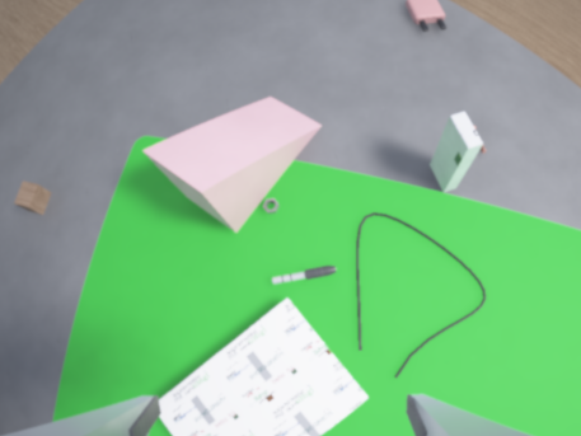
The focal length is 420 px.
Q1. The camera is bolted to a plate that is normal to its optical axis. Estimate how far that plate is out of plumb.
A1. about 70 deg

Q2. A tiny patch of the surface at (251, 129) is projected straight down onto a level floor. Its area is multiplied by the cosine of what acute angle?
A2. about 37 deg

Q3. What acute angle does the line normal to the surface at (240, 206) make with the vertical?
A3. about 90 deg

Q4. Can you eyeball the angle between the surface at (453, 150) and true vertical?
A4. about 0 deg

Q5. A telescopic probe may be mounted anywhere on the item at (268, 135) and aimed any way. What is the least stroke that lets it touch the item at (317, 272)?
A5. about 0.06 meters

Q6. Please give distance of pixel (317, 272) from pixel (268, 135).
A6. about 0.13 meters

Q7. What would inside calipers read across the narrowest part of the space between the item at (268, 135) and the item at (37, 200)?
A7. about 0.18 meters

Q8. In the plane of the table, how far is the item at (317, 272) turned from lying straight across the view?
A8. about 9 deg

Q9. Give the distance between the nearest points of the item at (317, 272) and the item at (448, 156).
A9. about 0.12 meters

